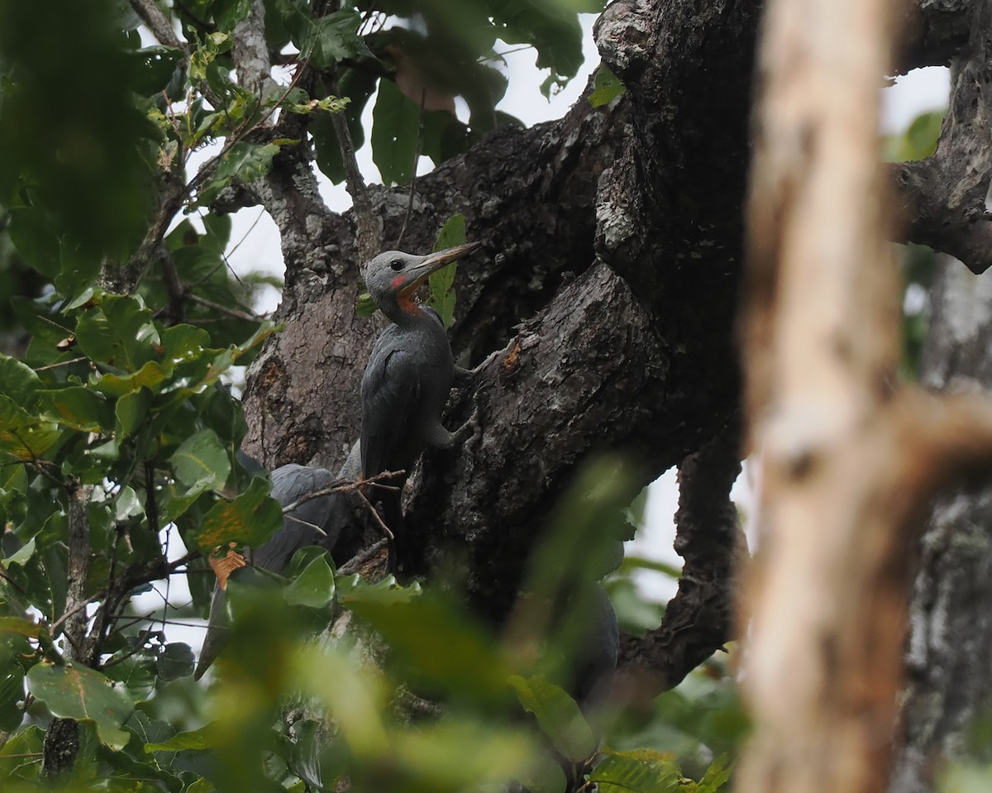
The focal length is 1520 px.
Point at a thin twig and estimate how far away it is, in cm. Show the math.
Position in the image: (346, 487)
Endpoints: (283, 507), (406, 472)
Size in the image = √((406 - 283)² + (507 - 472)²) = 128 px
Physical size ≈ 15.0 cm
Depth = focal length × physical size / size in the image = 1520 × 15.0 / 128 = 178.1 cm
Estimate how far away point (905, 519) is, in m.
0.905
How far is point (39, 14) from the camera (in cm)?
88.7
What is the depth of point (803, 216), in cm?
91.3
